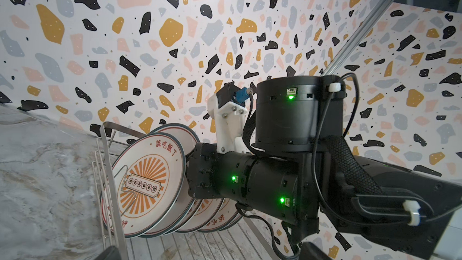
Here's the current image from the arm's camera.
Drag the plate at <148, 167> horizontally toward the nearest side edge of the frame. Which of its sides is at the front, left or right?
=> left
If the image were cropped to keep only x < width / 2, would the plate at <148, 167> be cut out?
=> no
